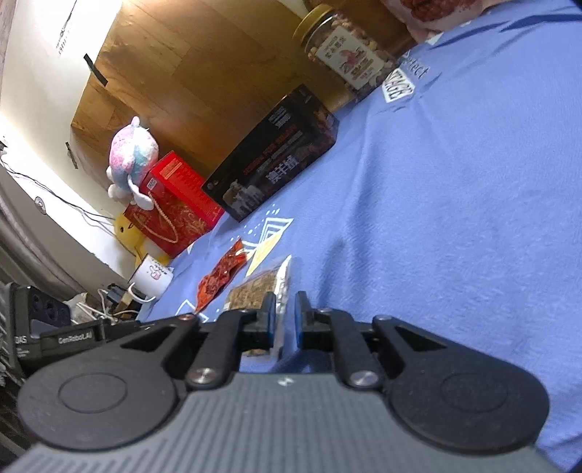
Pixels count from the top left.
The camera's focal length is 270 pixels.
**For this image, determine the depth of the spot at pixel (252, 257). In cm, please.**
Around 28 centimeters.

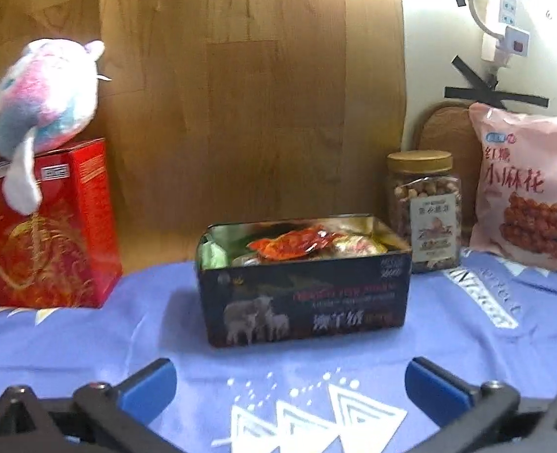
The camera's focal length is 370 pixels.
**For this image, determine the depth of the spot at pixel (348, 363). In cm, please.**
Around 30 centimeters.

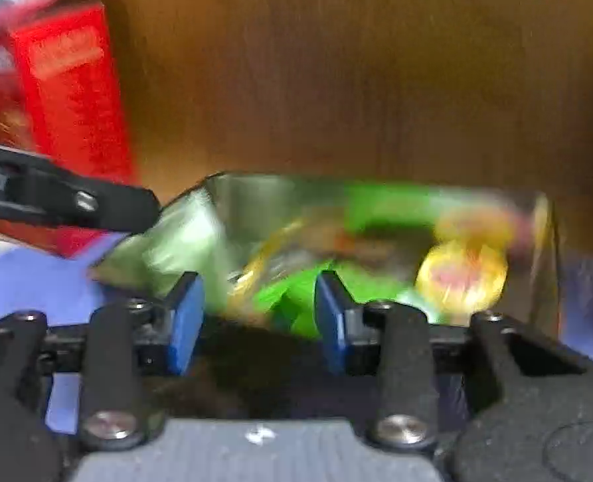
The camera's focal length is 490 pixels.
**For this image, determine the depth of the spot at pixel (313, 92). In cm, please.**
Around 36 centimeters.

